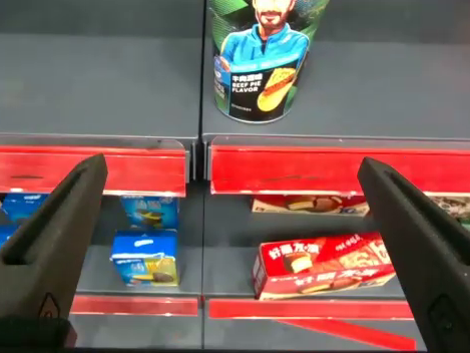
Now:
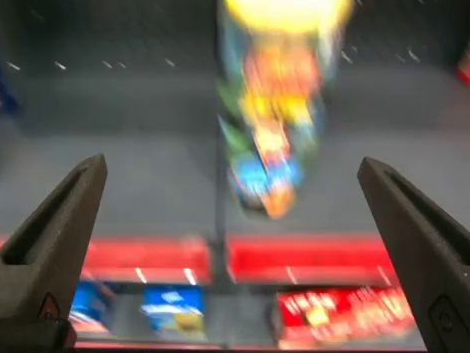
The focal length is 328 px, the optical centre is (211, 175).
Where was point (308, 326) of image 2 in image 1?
[291, 275]
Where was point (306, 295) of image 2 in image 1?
[291, 242]
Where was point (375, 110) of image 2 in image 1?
[383, 20]
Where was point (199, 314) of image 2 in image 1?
[175, 261]
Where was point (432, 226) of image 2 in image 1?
on the gripper
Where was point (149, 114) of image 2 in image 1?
[118, 15]
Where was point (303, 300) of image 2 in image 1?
[287, 246]
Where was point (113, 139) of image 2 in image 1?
[72, 40]
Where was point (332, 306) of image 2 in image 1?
[316, 251]
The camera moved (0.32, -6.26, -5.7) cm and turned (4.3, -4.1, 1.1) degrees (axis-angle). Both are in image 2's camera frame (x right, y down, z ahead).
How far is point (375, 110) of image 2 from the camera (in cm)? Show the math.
Same point in image 1: (383, 20)
Lens distortion: small
Corrected for the turn = (383, 20) rotated by (-4.3, 4.1, -1.1) degrees = (405, 40)
Parallax in y = 40 - 110 = -70 px
Pixels from centre = 40 - 175 = -135 px
Depth = (focal length * move down - pixels from centre * move ahead) / parallax = (328 * (-6.26) - (-135) * (-5.7)) / (-70) = (-2053.28 - 769.5) / (-70) = -2822.78 / (-70) = 40.3 cm
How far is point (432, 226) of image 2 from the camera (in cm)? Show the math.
Same point in image 1: it moves with the camera, so can't triangulate
Depth by eye: about 8.8 cm
